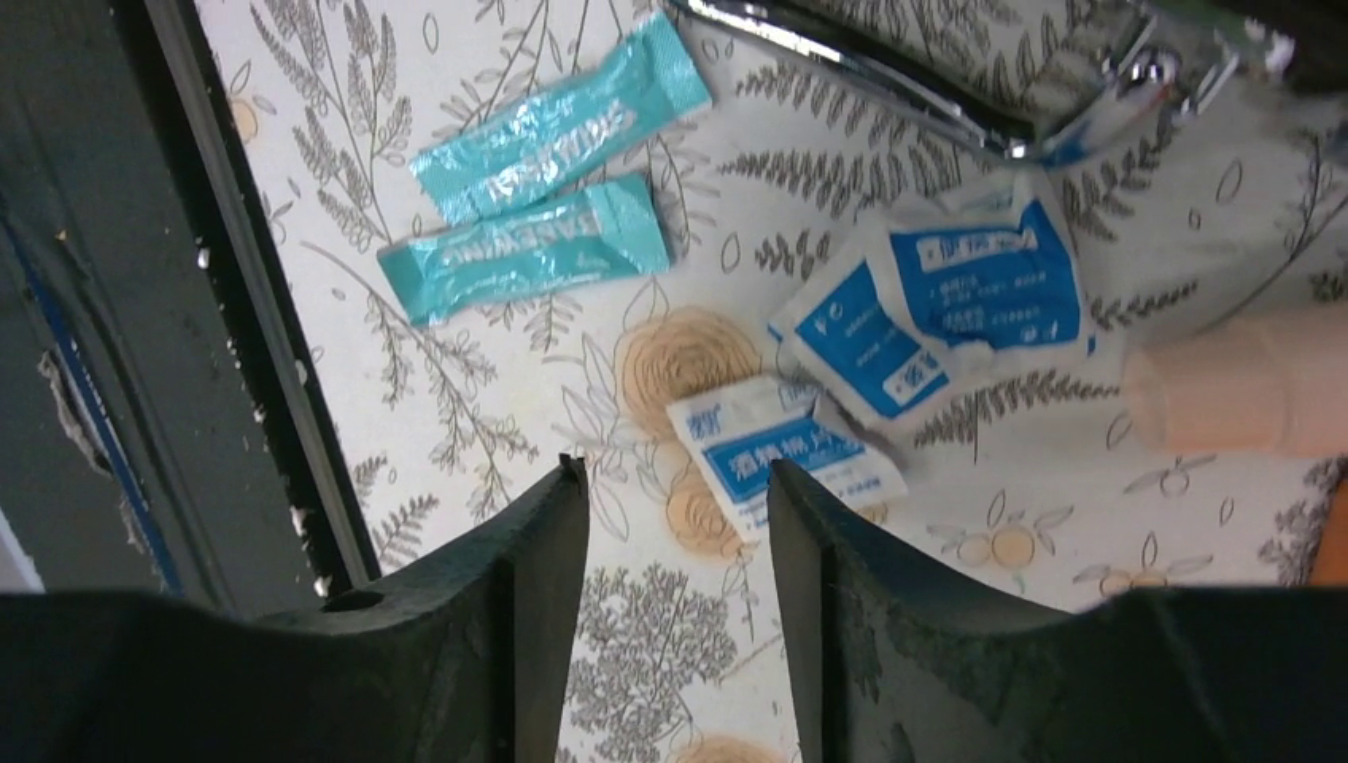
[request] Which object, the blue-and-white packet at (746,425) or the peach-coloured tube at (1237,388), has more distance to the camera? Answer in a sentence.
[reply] My answer is the blue-and-white packet.
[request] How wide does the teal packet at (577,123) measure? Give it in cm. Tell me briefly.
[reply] Around 2.1 centimetres, I'd say.
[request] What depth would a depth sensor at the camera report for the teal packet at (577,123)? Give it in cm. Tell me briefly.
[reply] Close to 16.1 centimetres.
